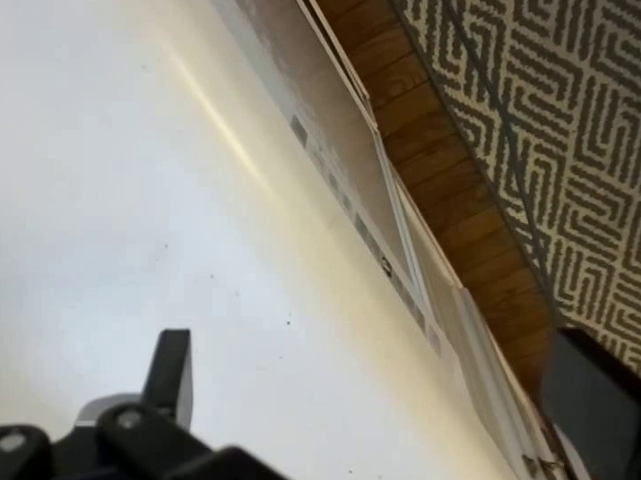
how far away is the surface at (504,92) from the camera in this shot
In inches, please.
45.3
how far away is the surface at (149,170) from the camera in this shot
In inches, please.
9.0
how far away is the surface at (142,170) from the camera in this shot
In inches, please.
9.0
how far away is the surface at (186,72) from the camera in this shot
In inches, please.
8.6
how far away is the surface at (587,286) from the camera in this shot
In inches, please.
53.8
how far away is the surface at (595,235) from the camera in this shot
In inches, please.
51.3
